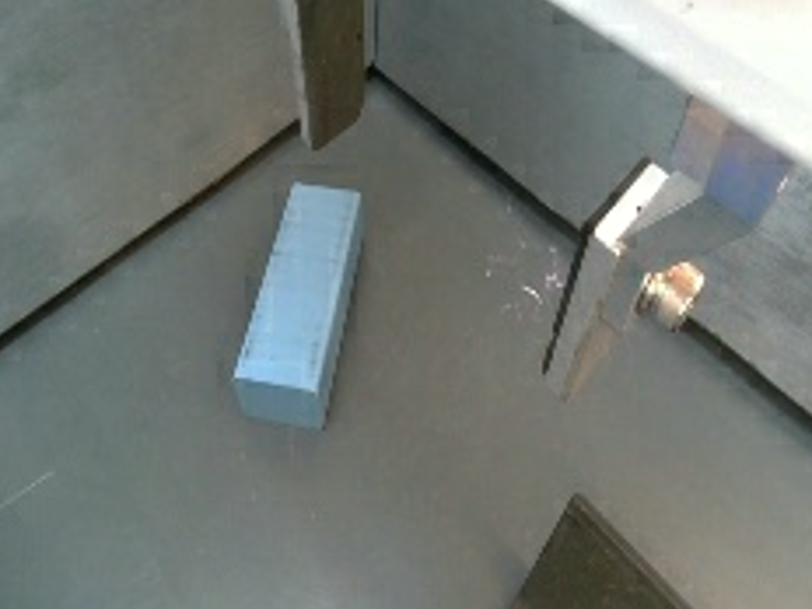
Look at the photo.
Measured across, the block located at (292, 341) comes to 4.1 cm.
The range from the camera to the block located at (292, 341) is 25.6 cm.
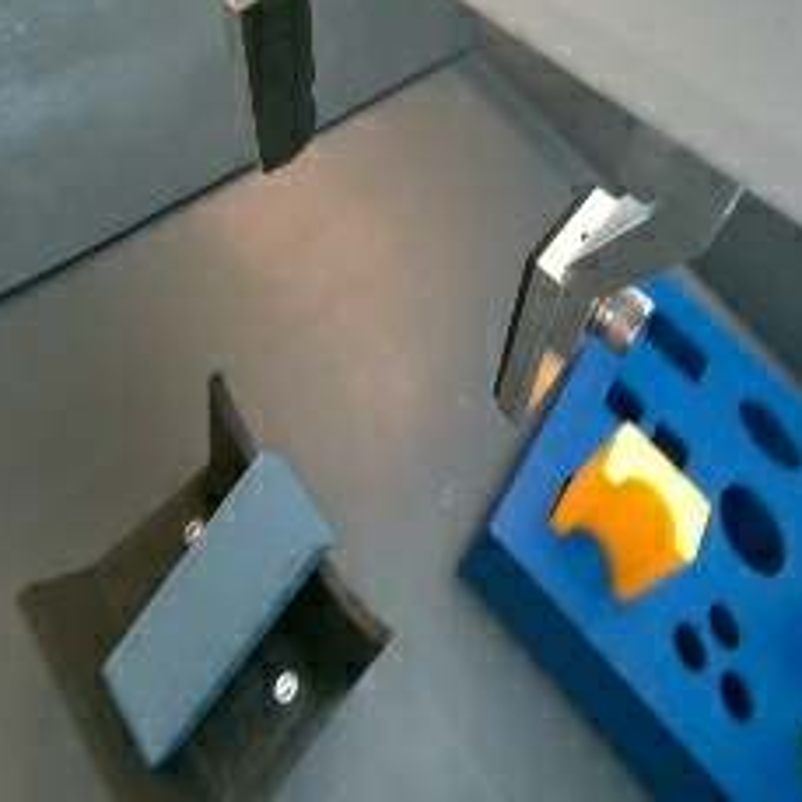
The range from the camera to the block located at (267, 537) is 22.6 cm.
